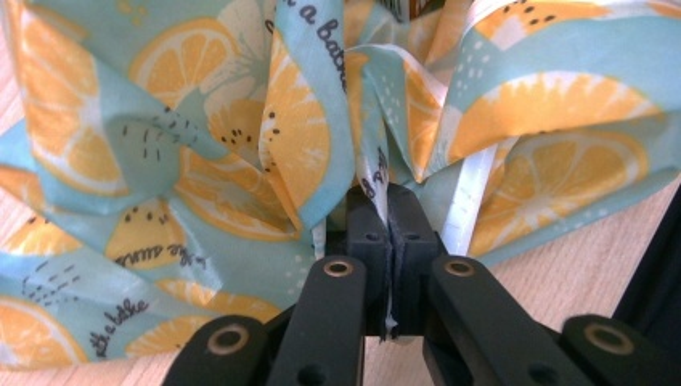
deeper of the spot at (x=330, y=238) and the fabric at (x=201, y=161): the fabric at (x=201, y=161)
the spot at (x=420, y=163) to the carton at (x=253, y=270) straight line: not in this picture
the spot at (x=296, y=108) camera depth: 8.8 cm
